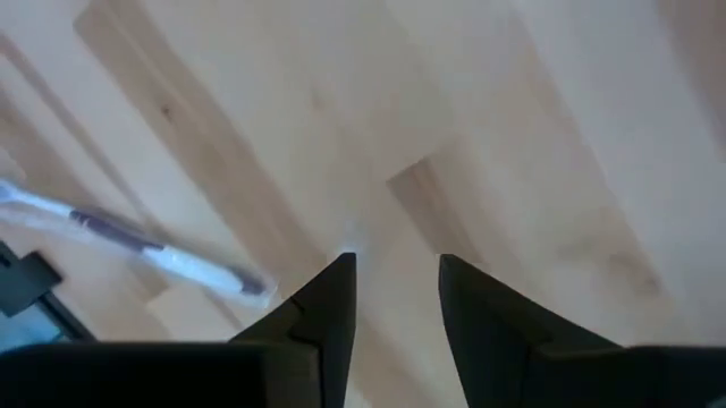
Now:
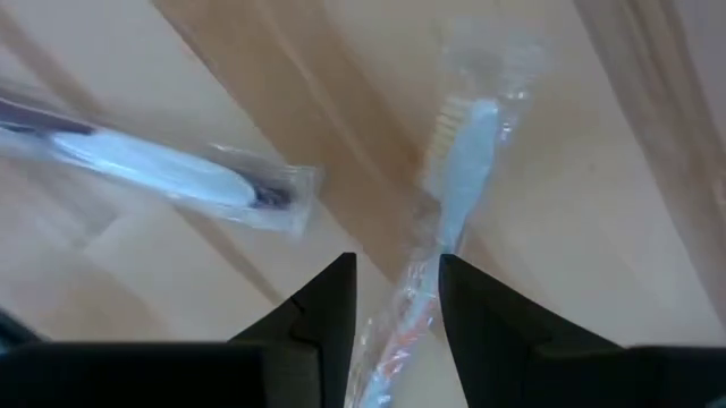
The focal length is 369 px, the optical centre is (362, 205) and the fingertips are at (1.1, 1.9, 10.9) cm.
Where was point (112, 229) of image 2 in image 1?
[164, 295]
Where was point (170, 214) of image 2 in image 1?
[199, 293]
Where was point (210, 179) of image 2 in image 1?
[221, 276]
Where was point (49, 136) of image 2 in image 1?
[142, 249]
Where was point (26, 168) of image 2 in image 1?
[127, 262]
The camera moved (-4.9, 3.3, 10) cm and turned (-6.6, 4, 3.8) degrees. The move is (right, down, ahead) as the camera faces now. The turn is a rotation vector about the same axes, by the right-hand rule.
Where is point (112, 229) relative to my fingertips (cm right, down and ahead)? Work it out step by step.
In image 1: (164, 295)
Lens distortion: small, but there's too little parallax to triangulate reliably
Depth ≈ 13.2 cm
Right of the camera = (x - centre x) * depth / focal length = (112 - 362) * 13.2 / 369 = -8.9 cm
Down from the camera = (y - centre y) * depth / focal length = (229 - 205) * 13.2 / 369 = 0.9 cm
From the fingertips = (right, down, depth) - fingertips = (-8.9, 0.9, 13.2) - (1.1, 1.9, 10.9) = (-10.0, -1.0, 2.3) cm
Between the fingers? no
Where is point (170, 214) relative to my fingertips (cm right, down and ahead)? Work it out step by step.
In image 1: (199, 293)
Lens distortion: small
Corrected for the turn = (199, 293) rotated by (6.6, -4, -3.8) degrees = (176, 263)
Shift in y = 263 - 214 = 49 px
Pixels from centre = 263 - 205 = 58 px
Depth = (focal length * move down - pixels from centre * move ahead) / shift = (369 * 3.3 - 58 * 10) / 49 = (1217.7 - 580) / 49 = 637.7 / 49 = 13.0 cm
Right of the camera = (x - centre x) * depth / focal length = (170 - 362) * 13.0 / 369 = -6.8 cm
Down from the camera = (y - centre y) * depth / focal length = (214 - 205) * 13.0 / 369 = 0.3 cm
From the fingertips = (right, down, depth) - fingertips = (-6.8, 0.3, 13.0) - (1.1, 1.9, 10.9) = (-7.9, -1.6, 2.1) cm
Between the fingers? no
